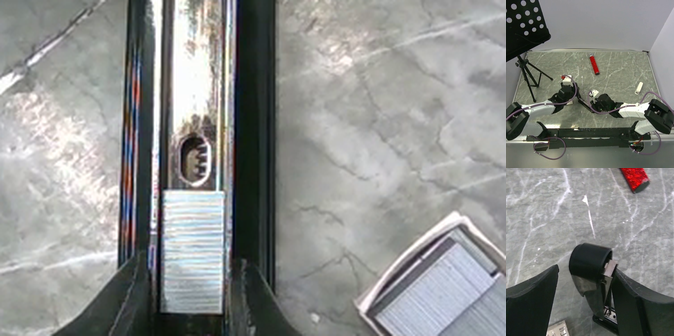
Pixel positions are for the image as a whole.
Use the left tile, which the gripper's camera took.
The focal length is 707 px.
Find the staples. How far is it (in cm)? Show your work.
Position in the image: (192, 253)
Edges: (194, 192), (194, 313)
Apparent size = 313 - 192 = 121 px
Actual size ≈ 2.4 cm
Depth = focal length * actual size / apparent size = 707 * 2.4 / 121 = 14.0 cm
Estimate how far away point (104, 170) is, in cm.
17.2
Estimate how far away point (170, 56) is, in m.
0.140
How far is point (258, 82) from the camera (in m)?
0.144
